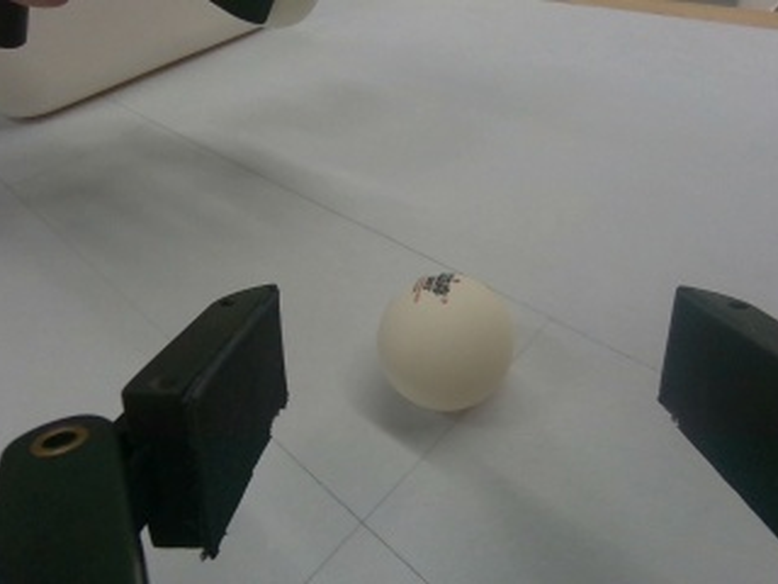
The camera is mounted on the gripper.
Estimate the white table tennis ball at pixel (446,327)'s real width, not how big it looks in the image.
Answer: 1.5in.
